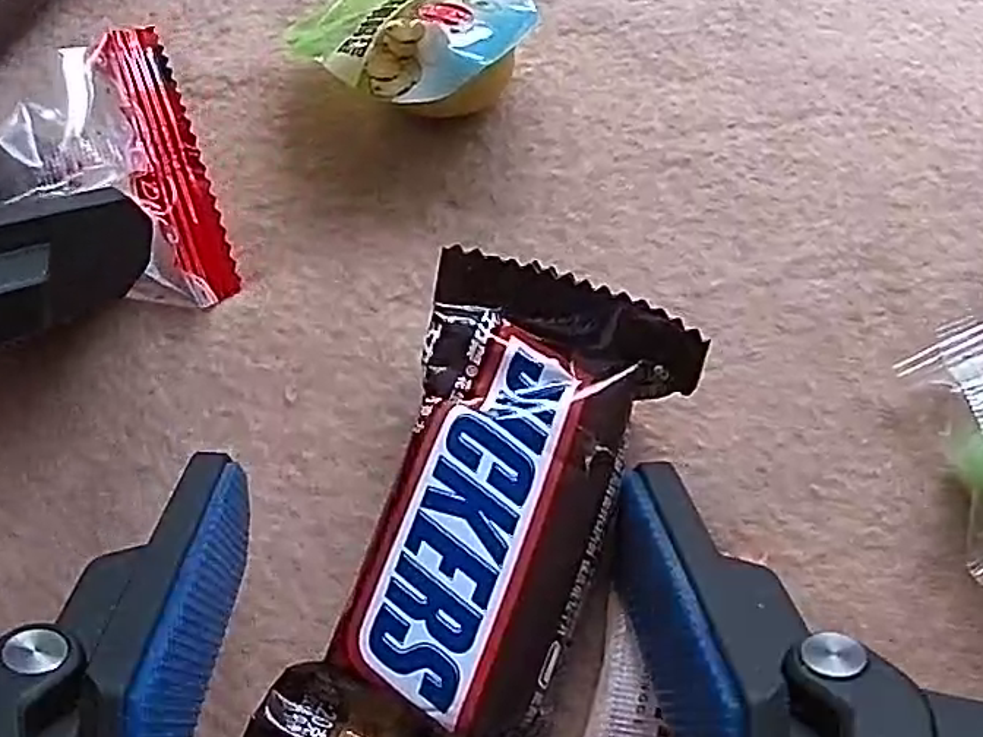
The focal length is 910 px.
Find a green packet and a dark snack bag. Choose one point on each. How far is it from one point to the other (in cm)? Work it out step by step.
Green packet: pixel (435, 43), depth ≈ 15.1 cm
Dark snack bag: pixel (460, 610), depth ≈ 10.3 cm
Offset in the image plane ≈ 7.9 cm
Depth offset = 15.1 − 10.3 = 4.8 cm
Distance = √(offset in the image plane² + depth offset²) = √(7.9² + 4.8²) = 9.2 cm
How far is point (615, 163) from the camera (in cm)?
15.6
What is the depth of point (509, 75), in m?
0.161
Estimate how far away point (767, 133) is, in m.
0.154
